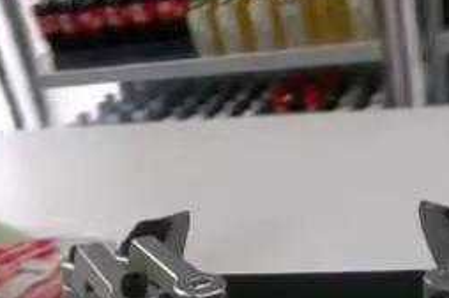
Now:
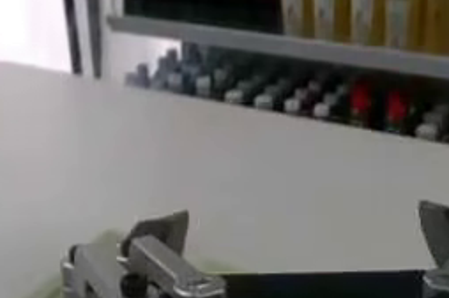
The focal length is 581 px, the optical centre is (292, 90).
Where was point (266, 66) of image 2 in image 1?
[196, 87]
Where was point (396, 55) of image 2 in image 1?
[302, 52]
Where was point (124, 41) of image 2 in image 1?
[62, 94]
